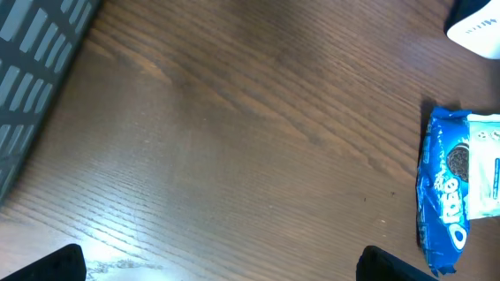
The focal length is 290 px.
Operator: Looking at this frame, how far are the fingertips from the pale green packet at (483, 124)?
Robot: About 0.412 metres.
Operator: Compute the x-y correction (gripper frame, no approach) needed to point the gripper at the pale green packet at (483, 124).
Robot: Right by 0.320 metres, down by 0.040 metres.
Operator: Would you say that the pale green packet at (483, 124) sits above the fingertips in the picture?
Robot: Yes.
